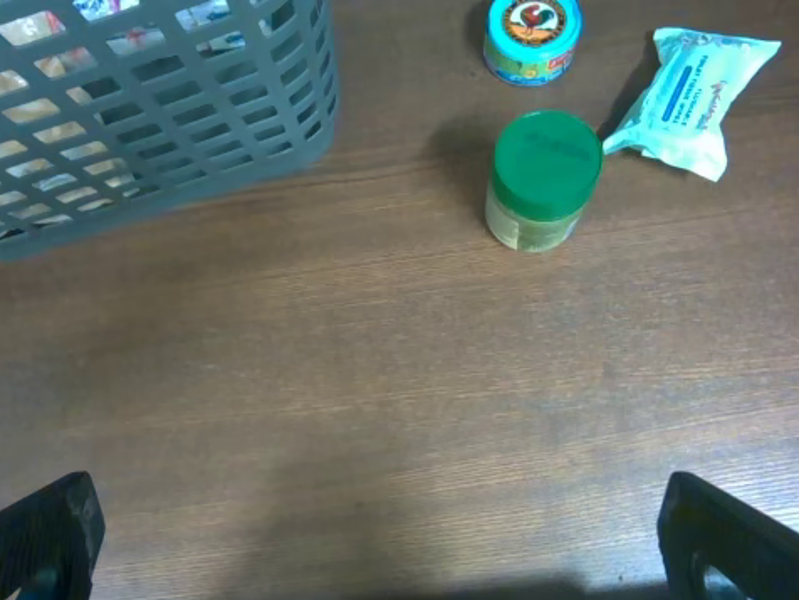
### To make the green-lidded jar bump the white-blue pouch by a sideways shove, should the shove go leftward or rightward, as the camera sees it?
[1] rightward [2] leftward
[1] rightward

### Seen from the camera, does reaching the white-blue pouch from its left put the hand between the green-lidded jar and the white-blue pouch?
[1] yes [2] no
[1] yes

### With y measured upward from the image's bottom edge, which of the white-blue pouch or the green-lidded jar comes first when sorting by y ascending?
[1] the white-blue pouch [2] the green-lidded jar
[2] the green-lidded jar

